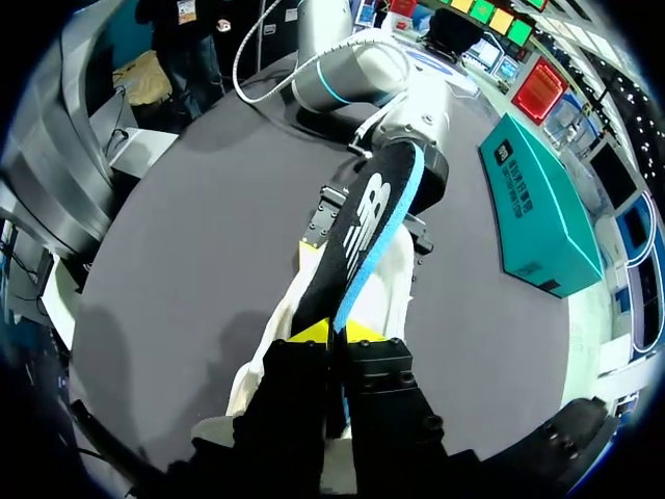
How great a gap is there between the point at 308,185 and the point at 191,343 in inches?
9.59

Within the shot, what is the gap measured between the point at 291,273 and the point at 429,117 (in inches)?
9.81

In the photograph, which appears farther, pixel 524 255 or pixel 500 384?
pixel 524 255

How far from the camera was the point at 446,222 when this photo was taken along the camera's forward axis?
1.029ft

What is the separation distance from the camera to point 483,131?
1.805ft

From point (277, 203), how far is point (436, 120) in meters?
0.23

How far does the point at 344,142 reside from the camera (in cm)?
34.6

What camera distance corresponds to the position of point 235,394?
158 mm

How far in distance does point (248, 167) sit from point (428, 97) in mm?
272

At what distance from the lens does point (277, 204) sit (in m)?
0.27

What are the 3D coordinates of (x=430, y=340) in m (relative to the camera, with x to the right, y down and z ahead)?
(0.112, 0.121, 0.228)

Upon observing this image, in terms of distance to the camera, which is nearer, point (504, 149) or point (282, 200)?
point (282, 200)

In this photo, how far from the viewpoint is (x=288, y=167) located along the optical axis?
0.30 metres

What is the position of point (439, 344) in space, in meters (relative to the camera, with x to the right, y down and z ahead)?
(0.125, 0.129, 0.227)

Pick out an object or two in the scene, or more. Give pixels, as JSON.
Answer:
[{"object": "dark insole", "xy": [364, 219]}]

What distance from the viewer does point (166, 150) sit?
270 mm

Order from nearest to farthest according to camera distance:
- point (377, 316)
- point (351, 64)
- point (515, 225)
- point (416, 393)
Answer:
point (416, 393) < point (377, 316) < point (351, 64) < point (515, 225)

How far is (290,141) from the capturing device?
32.2cm
